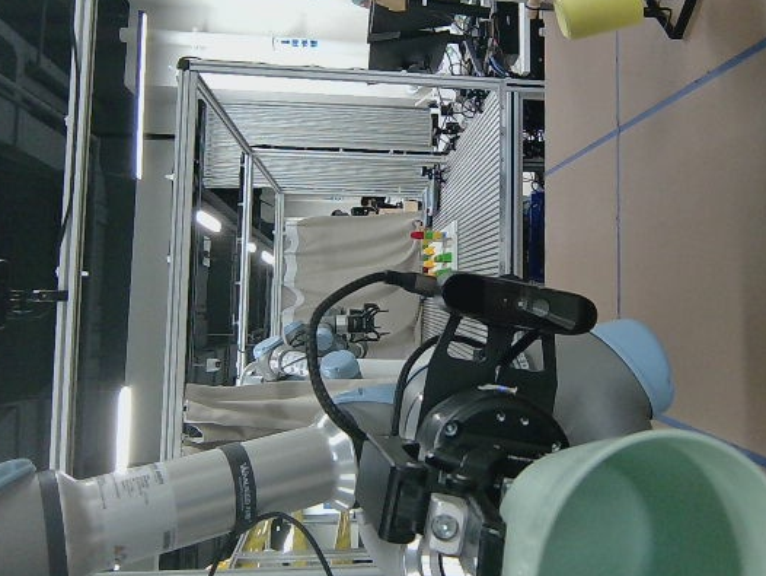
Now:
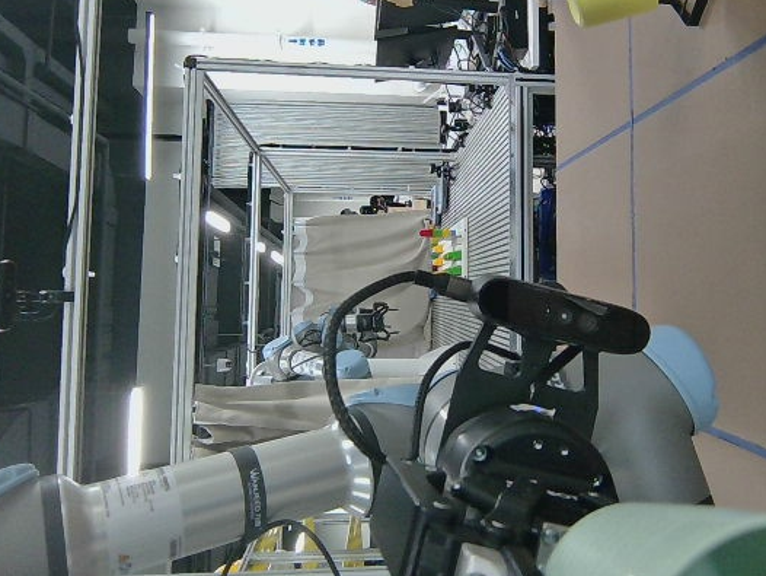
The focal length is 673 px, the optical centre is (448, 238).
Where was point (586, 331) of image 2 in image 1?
moved
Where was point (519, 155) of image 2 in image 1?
[509, 159]
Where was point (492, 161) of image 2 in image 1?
[483, 164]
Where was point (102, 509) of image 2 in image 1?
[99, 502]
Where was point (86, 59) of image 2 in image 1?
[81, 60]
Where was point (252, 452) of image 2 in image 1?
[242, 448]
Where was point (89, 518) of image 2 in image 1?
[86, 510]
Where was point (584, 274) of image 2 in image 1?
[571, 277]
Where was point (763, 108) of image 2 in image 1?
[742, 120]
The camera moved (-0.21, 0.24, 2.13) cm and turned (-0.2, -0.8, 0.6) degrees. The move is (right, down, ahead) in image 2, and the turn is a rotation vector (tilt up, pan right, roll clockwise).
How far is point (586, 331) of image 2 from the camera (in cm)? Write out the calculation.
In image 1: it moved, so can't triangulate
Estimated depth ≈ 34.6 cm
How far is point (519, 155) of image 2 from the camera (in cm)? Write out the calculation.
In image 1: (509, 159)
Lens distortion: small
Corrected for the turn = (509, 159) rotated by (0.2, 0.8, -0.6) degrees = (518, 156)
Shift in x = 518 - 519 = -1 px, too small to triangulate
Estimated depth ≈ 203.8 cm
